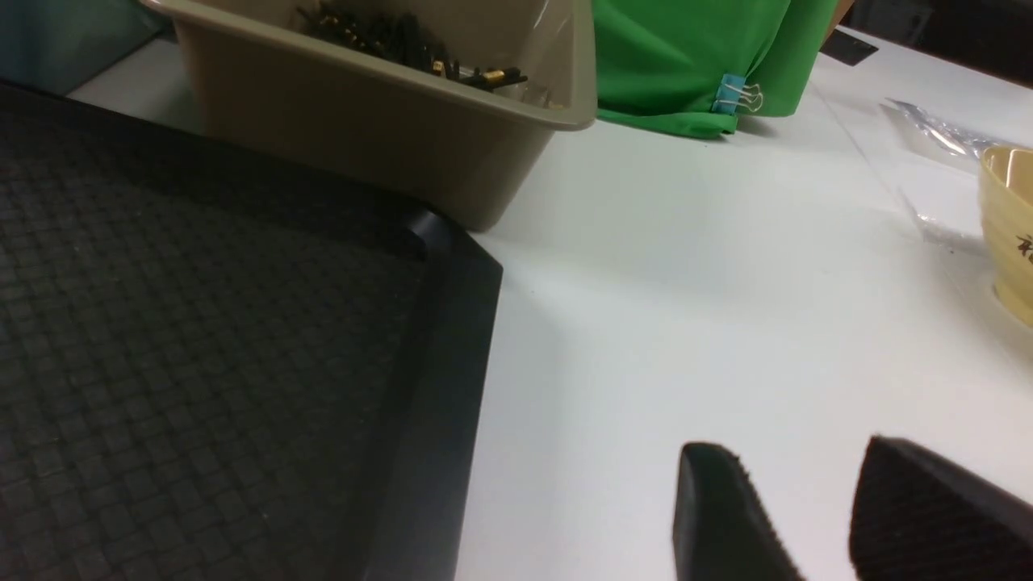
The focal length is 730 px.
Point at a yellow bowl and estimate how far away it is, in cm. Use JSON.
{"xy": [1005, 172], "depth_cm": 56.9}
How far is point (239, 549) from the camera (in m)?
0.240
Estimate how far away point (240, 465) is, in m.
0.264
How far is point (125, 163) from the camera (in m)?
0.381
